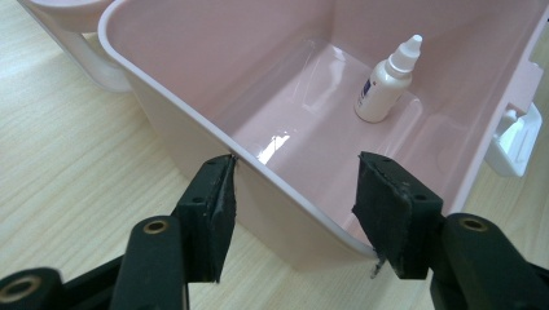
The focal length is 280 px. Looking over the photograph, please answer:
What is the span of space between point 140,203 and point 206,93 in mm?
96

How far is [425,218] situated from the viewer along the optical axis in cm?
6.9

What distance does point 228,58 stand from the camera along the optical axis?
215 mm

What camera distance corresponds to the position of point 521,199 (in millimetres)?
240

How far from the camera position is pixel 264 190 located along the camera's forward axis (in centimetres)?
9.3

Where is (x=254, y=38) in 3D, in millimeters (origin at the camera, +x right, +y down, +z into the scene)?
(-16, -95, 227)

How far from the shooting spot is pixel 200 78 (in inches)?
7.91

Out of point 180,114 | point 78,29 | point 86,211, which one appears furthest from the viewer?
point 86,211

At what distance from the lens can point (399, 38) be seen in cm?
25.0

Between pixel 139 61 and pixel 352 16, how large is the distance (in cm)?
20.5

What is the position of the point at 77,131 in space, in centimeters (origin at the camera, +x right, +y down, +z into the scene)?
(-16.3, -2.0, 23.0)

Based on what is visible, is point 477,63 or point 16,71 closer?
point 477,63

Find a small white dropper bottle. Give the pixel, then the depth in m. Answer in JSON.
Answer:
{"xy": [387, 82], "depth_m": 0.218}

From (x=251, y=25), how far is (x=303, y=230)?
17.1cm

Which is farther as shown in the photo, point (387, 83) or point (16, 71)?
point (16, 71)

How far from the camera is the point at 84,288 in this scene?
5.9cm

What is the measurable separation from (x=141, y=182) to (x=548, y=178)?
0.351 meters

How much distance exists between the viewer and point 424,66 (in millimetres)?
252
